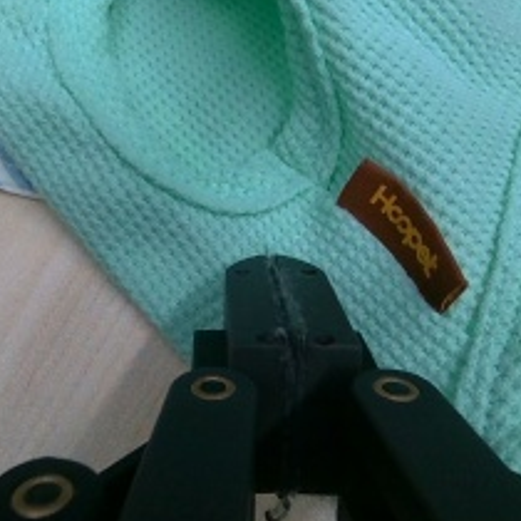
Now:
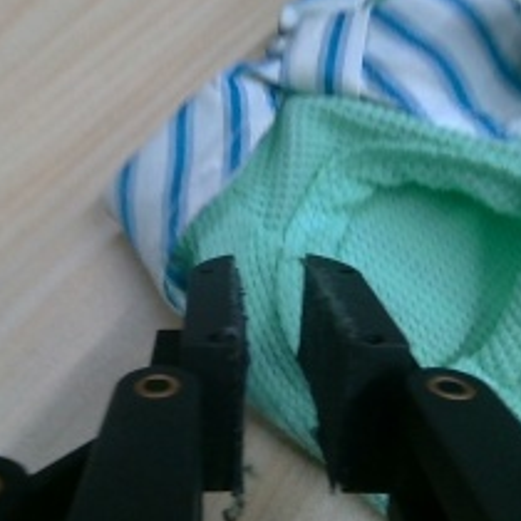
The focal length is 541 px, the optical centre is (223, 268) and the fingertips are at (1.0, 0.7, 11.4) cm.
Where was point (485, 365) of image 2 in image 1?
[281, 154]
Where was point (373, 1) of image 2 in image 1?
out of view
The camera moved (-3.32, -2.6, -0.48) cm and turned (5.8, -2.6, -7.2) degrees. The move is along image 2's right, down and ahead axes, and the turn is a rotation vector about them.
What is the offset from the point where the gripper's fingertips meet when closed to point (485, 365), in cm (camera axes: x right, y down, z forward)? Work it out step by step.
Same point in image 1: (281, 154)
Lens distortion: small
With the camera's turn undone = (281, 154) rotated by (-5.8, 2.6, 7.2) degrees = (315, 219)
Disparity in x = 315 - 485 = -170 px
Pixels from centre = 315 - 223 = 92 px
Depth = (focal length * move right - pixels from centre * move ahead) / disparity = (541 * (-3.32) - 92 * (-0.48)) / (-170) = (-1796.12 - (-44.16)) / (-170) = -1751.96 / (-170) = 10.3 cm
Right of the camera = (x - centre x) * depth / focal length = (485 - 223) * 10.3 / 541 = 5.0 cm
Down from the camera = (y - centre y) * depth / focal length = (365 - 268) * 10.3 / 541 = 1.8 cm
From the fingertips = (right, down, depth) - fingertips = (5.0, 1.8, 10.3) - (1.0, 0.7, 11.4) = (4.0, 1.1, -1.1) cm
Would the fingertips close on that exact spot? maybe
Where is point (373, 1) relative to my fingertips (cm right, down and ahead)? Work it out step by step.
Same point in image 1: out of view, so can't triangulate
Depth ~ 14.1 cm
Right of the camera = (x - centre x) * depth / focal length = (373 - 223) * 14.1 / 541 = 3.9 cm
Down from the camera = (y - centre y) * depth / focal length = (1 - 268) * 14.1 / 541 = -7.0 cm
From the fingertips = (right, down, depth) - fingertips = (3.9, -7.0, 14.1) - (1.0, 0.7, 11.4) = (2.9, -7.7, 2.7) cm
Would the fingertips close on that exact spot? no
